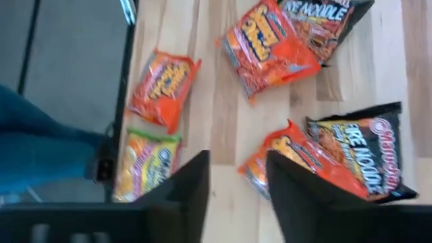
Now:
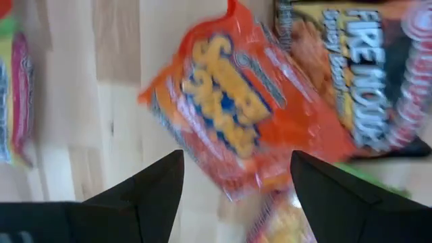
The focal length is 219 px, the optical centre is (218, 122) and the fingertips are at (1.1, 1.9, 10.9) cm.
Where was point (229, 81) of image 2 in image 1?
[292, 157]
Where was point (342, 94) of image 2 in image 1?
[351, 161]
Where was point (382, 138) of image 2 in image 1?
[381, 185]
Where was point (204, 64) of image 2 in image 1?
[279, 149]
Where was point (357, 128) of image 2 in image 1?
[365, 179]
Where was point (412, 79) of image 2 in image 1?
[383, 152]
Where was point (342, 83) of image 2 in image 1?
[349, 156]
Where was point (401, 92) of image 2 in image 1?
[382, 158]
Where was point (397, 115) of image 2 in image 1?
[384, 170]
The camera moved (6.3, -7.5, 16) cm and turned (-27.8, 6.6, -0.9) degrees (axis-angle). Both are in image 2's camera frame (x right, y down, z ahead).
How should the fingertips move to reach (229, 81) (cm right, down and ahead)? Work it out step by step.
Same point in image 1: (292, 157)
Lens distortion: small
Corrected for the turn = (292, 157) rotated by (27.8, -6.6, 0.9) degrees = (267, 49)
Shift in x = 267 - 229 = 38 px
Pixels from centre = 267 - 218 = 49 px
Depth = (focal length · move right - pixels from centre · move ahead) / shift = (219 · 6.3 - 49 · 16) / 38 = (1379.7 - 784) / 38 = 595.7 / 38 = 15.7 cm
Right of the camera = (x - centre x) · depth / focal length = (229 - 218) · 15.7 / 219 = 0.8 cm
Down from the camera = (y - centre y) · depth / focal length = (81 - 122) · 15.7 / 219 = -2.9 cm
Offset = (right, down, depth) - fingertips = (0.8, -2.9, 15.7) - (1.1, 1.9, 10.9) = (-0.3, -4.8, 4.8) cm
Between the fingers? no
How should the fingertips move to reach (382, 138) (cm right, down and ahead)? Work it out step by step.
Same point in image 1: (381, 185)
Lens distortion: small
Corrected for the turn = (381, 185) rotated by (27.8, -6.6, 0.9) degrees = (342, 78)
Shift in y = 78 - 138 = -60 px
Pixels from centre = 78 - 122 = -44 px
Depth = (focal length · move down - pixels from centre · move ahead) / shift = (219 · (-7.5) - (-44) · 16) / (-60) = (-1642.5 - (-704)) / (-60) = -938.5 / (-60) = 15.6 cm
Right of the camera ≈ 11.9 cm
Down from the camera ≈ 1.2 cm
Offset = (right, down, depth) - fingertips = (11.9, 1.2, 15.6) - (1.1, 1.9, 10.9) = (10.8, -0.7, 4.7) cm
Between the fingers? no
